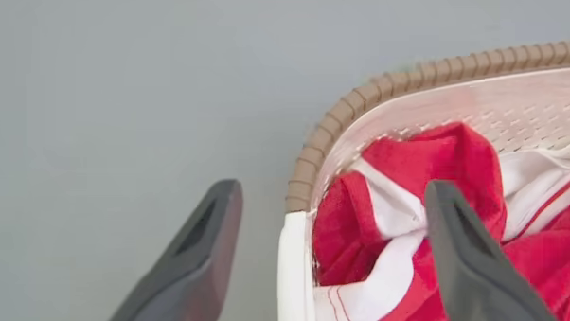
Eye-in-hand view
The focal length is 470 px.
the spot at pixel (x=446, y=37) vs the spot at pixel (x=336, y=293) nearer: The spot at pixel (x=336, y=293).
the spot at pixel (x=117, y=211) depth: 31.1 cm.
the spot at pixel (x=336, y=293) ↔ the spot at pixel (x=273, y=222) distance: 10.7 cm.
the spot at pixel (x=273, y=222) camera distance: 30.8 cm.
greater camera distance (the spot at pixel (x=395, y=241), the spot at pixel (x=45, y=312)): The spot at pixel (x=45, y=312).
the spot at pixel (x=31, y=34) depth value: 34.3 cm.
